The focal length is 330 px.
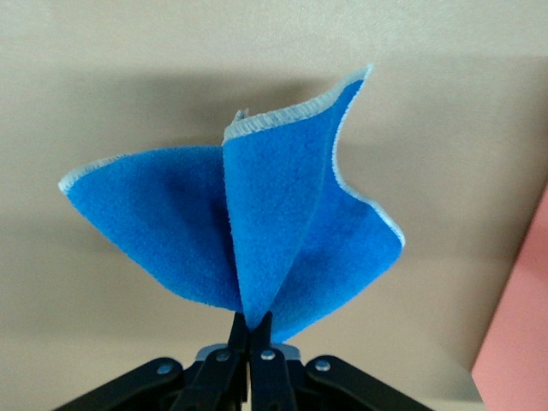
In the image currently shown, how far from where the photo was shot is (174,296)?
307mm

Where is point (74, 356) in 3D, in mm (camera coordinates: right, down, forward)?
(-212, 158, 346)

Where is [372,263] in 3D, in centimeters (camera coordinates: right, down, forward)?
(5.1, 3.0, 17.5)

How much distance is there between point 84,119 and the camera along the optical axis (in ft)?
0.795

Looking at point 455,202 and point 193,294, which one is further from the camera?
point 455,202

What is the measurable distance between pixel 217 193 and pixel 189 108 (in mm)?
102

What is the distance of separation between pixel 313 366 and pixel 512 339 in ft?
0.814

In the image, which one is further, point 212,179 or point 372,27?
point 372,27

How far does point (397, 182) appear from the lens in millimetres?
253

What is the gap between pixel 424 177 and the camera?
0.250 metres

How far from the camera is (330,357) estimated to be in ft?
0.363

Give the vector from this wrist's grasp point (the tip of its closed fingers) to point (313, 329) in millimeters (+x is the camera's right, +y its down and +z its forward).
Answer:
(47, 58, 153)

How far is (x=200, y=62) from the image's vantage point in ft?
0.732

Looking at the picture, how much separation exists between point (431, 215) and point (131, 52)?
25.1 cm

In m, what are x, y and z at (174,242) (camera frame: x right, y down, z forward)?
(-0.047, 0.017, 0.154)

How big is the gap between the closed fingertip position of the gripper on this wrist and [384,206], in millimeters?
150

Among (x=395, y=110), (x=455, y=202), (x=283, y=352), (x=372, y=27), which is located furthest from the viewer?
(x=455, y=202)

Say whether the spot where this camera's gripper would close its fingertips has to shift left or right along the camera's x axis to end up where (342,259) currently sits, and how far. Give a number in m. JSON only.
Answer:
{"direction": "right", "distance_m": 0.045}

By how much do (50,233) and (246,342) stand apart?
0.793 ft

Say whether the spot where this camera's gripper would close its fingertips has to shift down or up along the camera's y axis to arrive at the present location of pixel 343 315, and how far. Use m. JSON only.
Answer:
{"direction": "down", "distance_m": 0.042}

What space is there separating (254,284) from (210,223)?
38 mm

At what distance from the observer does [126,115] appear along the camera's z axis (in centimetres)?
24.0

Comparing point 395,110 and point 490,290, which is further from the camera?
point 490,290

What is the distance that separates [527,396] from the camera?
249 millimetres

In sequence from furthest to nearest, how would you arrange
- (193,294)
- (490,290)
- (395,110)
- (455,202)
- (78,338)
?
(78,338) → (490,290) → (455,202) → (395,110) → (193,294)

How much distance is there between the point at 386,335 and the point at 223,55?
28.3cm

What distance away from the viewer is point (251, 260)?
14.2cm
